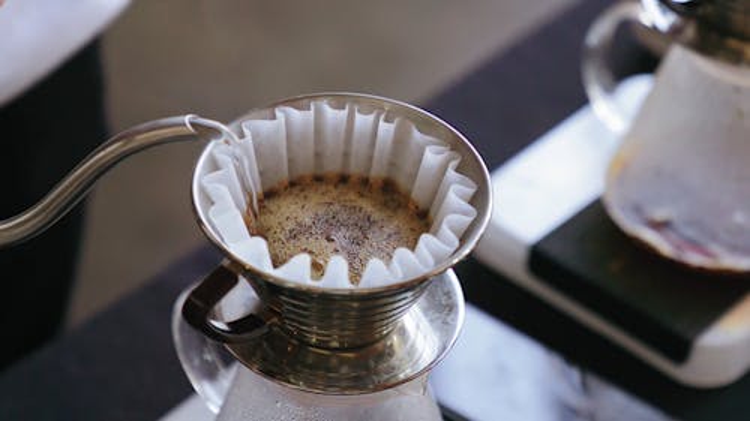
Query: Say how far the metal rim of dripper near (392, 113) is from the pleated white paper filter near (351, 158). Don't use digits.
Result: Twenty-four millimetres
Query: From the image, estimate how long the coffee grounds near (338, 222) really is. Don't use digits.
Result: Sixty-nine millimetres
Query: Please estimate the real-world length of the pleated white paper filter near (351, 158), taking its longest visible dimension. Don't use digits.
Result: One hundred three millimetres
